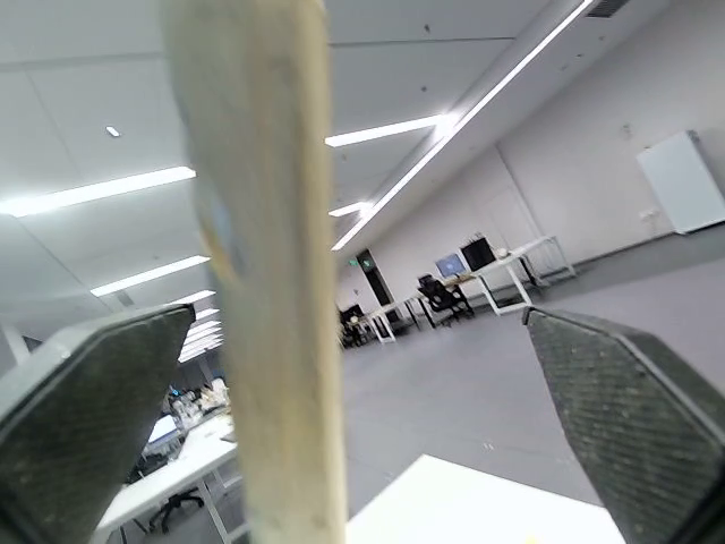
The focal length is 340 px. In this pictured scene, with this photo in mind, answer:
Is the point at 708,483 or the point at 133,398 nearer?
the point at 708,483

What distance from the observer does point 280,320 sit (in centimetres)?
7.6

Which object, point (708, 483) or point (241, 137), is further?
point (241, 137)

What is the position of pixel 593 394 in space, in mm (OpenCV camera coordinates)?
(47, 21, 69)

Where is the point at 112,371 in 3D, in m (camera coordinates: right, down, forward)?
(-0.045, 0.015, 0.063)

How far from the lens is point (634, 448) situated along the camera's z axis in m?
0.060

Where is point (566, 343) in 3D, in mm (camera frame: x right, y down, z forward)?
(46, 12, 78)

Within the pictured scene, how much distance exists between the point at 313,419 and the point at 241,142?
0.205 ft

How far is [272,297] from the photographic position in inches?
2.95

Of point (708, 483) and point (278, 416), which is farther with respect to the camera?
point (278, 416)

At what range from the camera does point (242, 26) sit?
0.220 feet

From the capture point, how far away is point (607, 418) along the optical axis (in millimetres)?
66

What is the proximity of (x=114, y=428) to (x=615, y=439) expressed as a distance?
94 mm

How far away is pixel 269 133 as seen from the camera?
7.0cm

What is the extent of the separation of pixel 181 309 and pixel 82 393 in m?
0.032

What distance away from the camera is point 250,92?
6.9 cm

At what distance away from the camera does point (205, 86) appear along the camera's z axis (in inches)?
2.81

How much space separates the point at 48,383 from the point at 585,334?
9.6cm

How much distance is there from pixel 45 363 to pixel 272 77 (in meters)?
0.064

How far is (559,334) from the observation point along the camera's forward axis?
81 mm
